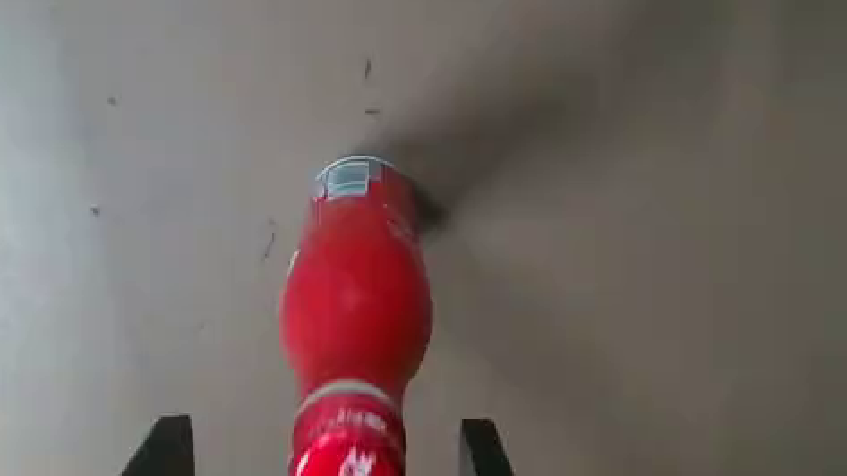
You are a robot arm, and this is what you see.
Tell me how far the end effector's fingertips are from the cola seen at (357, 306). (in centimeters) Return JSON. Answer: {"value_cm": 4.6}
